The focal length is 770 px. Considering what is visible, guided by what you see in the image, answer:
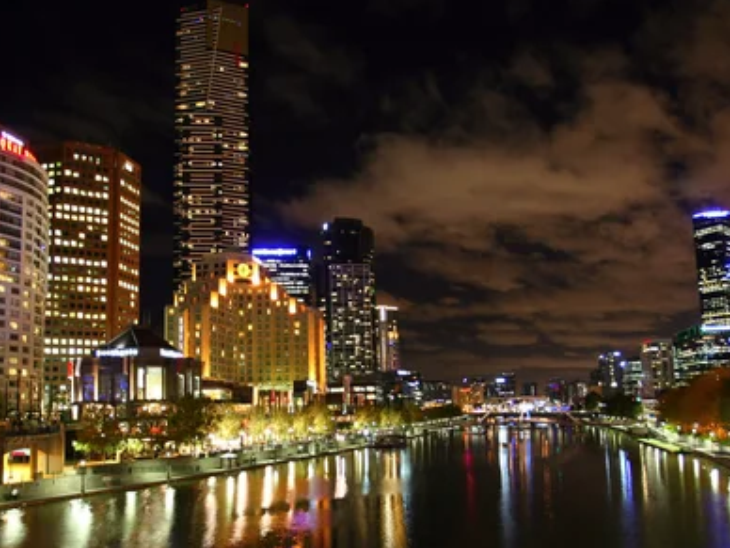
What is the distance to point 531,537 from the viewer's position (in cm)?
5237

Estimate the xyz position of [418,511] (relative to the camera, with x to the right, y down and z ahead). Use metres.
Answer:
(4.61, 20.44, 65.33)

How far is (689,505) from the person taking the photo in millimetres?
65394

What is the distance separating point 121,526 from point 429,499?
30714 mm

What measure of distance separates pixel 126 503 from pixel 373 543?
87.0 ft

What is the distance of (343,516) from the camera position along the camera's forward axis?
201 ft

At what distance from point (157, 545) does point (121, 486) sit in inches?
1128

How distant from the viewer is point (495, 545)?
163 ft

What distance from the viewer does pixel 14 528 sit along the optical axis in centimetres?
5221

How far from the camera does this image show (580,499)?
72.3 m

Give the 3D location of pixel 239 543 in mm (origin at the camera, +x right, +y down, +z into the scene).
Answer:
(-8080, 17371, 48679)

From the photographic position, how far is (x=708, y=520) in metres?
57.2

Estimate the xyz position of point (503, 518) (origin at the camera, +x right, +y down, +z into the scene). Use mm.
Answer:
(11151, 19753, 61270)

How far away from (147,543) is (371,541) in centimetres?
1454

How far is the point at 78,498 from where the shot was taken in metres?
67.4

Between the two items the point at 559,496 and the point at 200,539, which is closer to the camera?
the point at 200,539

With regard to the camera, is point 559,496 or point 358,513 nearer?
point 358,513

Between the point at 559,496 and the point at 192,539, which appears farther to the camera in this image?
the point at 559,496

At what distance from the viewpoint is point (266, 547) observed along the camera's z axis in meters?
47.9

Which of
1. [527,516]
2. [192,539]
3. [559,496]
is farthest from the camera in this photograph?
[559,496]

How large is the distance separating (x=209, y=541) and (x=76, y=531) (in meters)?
10.0

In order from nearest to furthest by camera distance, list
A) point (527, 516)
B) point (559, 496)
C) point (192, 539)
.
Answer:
point (192, 539) → point (527, 516) → point (559, 496)

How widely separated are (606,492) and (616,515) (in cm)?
1673
